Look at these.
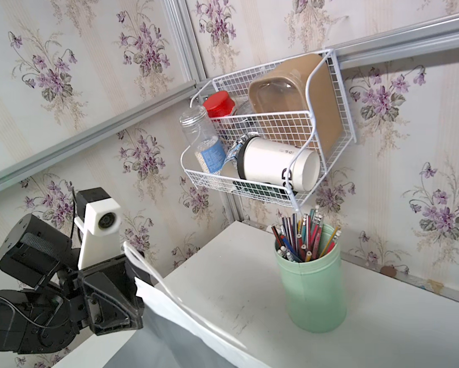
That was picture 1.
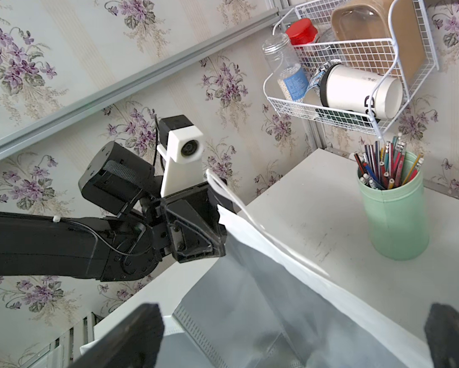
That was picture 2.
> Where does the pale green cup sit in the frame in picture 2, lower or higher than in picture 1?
higher
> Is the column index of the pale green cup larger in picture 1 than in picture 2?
no
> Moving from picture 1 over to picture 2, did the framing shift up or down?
down
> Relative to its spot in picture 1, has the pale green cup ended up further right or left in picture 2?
right
